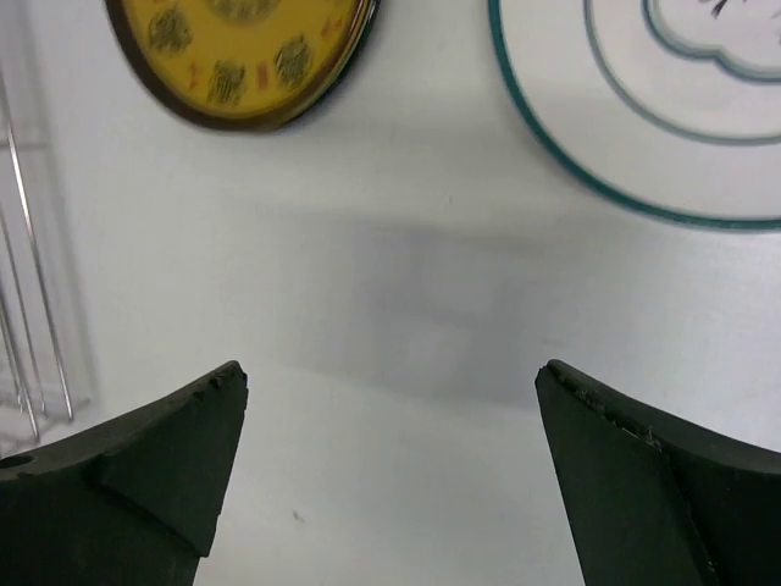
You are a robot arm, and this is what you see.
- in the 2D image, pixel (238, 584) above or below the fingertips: Below.
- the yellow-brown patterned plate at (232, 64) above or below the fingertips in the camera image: Above.
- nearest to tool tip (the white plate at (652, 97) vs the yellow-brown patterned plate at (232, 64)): The white plate.
